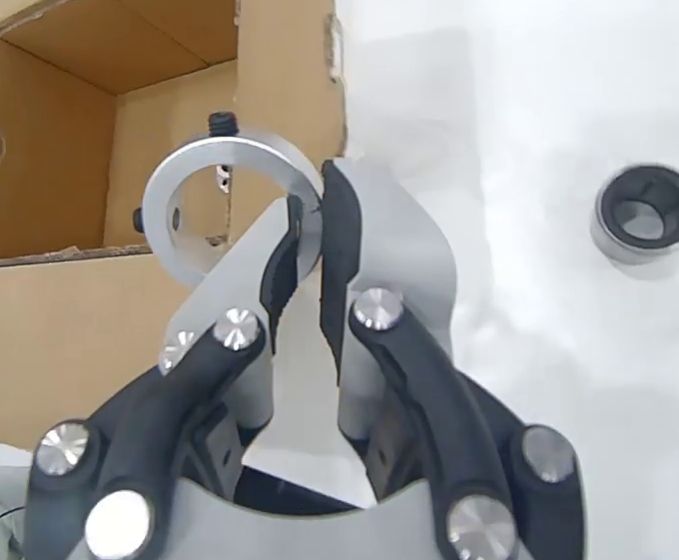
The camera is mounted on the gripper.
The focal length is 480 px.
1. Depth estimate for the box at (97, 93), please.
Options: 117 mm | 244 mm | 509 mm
509 mm
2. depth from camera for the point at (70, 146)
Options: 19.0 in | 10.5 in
19.0 in
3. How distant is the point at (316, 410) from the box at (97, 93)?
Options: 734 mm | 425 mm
425 mm
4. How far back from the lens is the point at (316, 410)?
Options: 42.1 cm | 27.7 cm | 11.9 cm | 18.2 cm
42.1 cm
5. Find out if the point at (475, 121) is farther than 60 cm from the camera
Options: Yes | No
No
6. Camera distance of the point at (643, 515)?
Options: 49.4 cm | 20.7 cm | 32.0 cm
32.0 cm
